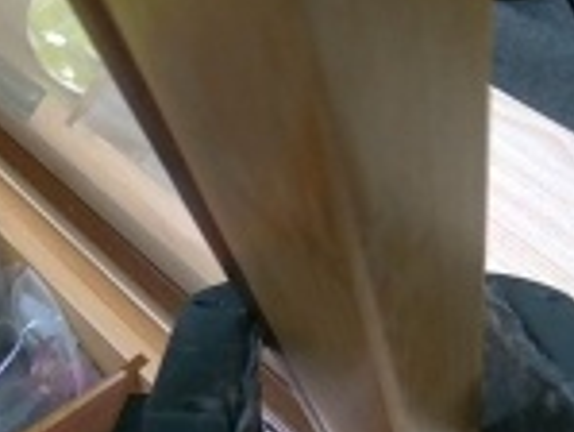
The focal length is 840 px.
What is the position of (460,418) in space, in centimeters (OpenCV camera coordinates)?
(1.9, 2.2, 8.9)

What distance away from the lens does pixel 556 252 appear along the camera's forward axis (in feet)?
1.096

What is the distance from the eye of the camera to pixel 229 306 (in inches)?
3.49

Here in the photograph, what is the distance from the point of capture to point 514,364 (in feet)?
0.268

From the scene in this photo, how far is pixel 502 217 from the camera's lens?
1.135 ft

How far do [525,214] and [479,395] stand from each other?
0.896 ft

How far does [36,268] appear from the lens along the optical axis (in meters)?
0.210

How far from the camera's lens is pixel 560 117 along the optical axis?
145.2 cm

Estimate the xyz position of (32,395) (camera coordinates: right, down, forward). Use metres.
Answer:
(-0.059, 0.042, 0.192)

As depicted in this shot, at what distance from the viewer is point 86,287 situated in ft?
0.677

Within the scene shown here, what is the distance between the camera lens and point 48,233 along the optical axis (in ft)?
0.714

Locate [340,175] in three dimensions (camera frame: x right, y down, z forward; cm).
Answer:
(0.4, -0.3, 5.5)

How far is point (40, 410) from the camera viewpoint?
18.9 centimetres
